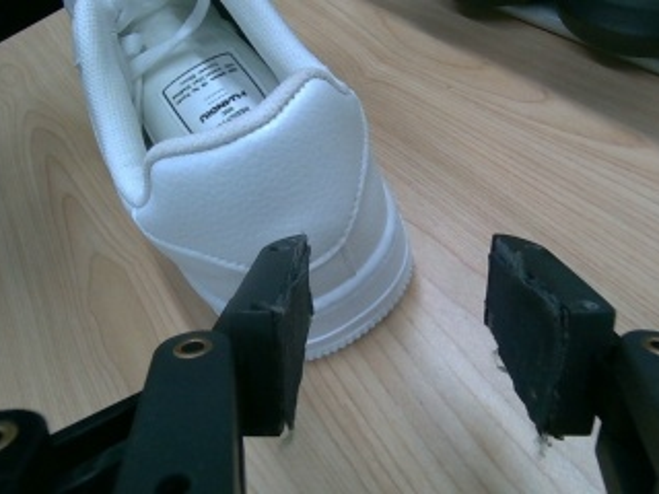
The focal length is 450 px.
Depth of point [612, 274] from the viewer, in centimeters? Roughly 15.8 centimeters.
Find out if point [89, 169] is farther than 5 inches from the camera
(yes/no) Yes.
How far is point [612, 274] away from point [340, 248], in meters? Roughly 0.104 meters.
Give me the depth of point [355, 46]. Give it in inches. Roughly 11.1 inches.
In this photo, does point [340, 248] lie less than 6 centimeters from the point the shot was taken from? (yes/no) No.
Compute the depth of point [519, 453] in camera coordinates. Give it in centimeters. Roughly 13.6 centimeters.
